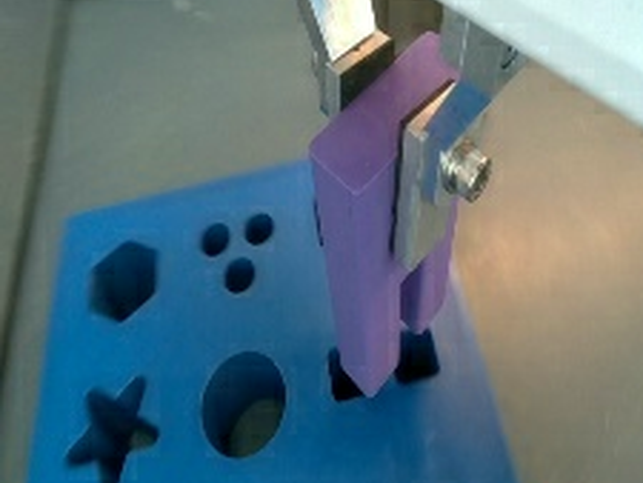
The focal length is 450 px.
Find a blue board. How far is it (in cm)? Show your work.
Position in the image: (181, 315)
Edge pixels: (41, 412), (495, 412)
Apparent span = 495 - 41 = 454 px
Actual span ≈ 23.1 cm
Distance from the camera = focal length * actual span / apparent span = 450 * 23.1 / 454 = 22.9 cm
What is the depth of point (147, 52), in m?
0.421
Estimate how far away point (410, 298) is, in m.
0.200
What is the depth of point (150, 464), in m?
0.216
